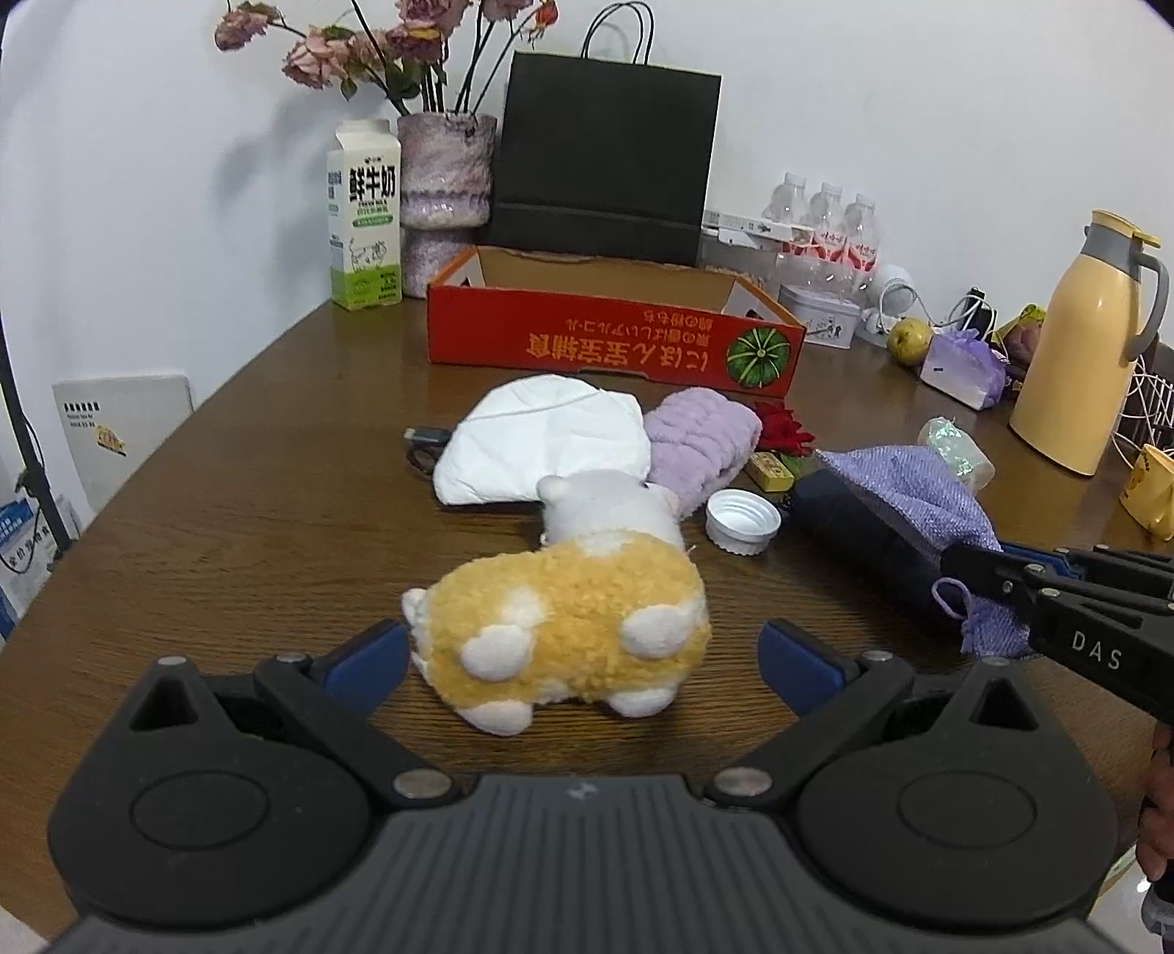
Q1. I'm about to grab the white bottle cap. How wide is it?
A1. 39 mm

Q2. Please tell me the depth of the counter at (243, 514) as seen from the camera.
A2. 261 mm

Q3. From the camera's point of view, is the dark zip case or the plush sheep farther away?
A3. the dark zip case

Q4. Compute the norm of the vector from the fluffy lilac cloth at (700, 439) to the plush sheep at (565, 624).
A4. 154 mm

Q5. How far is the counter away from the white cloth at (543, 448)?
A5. 173 mm

